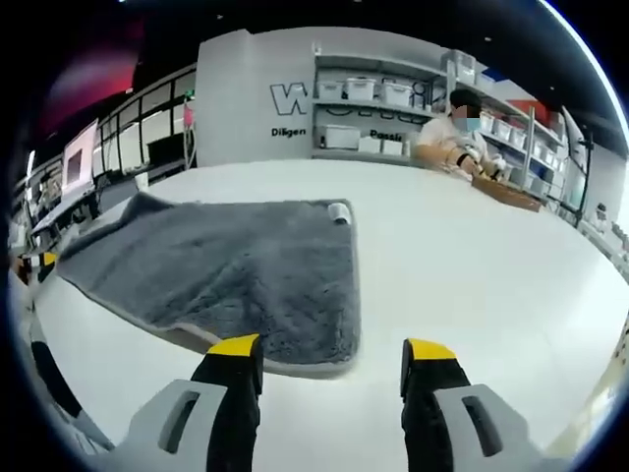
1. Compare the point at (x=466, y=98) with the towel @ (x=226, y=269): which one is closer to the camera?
the towel @ (x=226, y=269)
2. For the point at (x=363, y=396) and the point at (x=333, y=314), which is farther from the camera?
the point at (x=333, y=314)
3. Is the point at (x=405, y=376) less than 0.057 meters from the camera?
no
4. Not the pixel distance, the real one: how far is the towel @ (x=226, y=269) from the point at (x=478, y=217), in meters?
0.538 meters
